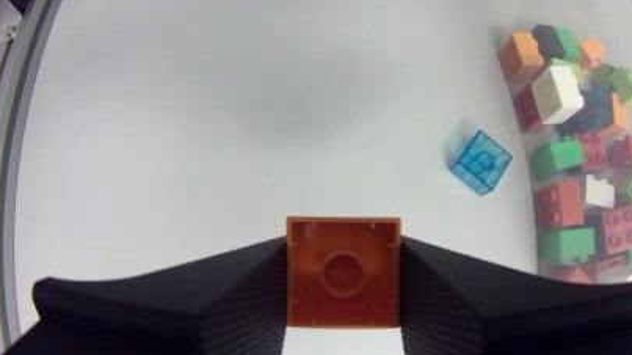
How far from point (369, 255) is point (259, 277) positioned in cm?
3.6

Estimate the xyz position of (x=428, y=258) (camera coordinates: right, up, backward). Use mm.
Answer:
(24, -18, -74)

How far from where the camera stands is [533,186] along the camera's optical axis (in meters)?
0.235

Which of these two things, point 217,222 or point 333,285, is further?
point 217,222

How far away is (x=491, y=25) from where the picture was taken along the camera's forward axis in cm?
27.6

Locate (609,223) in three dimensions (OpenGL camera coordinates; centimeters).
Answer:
(15.7, -2.9, -14.4)

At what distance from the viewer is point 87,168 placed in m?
0.248

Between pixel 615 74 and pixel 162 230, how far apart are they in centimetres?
29.8

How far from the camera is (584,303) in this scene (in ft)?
0.123

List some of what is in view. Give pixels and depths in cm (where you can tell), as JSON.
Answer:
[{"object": "orange brick", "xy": [342, 270], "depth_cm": 9.7}, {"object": "clear blue brick", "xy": [482, 161]}]

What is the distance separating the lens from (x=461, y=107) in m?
0.256

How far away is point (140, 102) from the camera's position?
261 millimetres

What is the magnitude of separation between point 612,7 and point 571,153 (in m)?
0.098

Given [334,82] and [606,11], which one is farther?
[334,82]

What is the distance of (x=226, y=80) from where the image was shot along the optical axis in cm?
26.3

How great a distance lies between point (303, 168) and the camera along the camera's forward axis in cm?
24.6

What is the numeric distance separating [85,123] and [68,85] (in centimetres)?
5.3

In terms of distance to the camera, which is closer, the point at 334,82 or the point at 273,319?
the point at 273,319
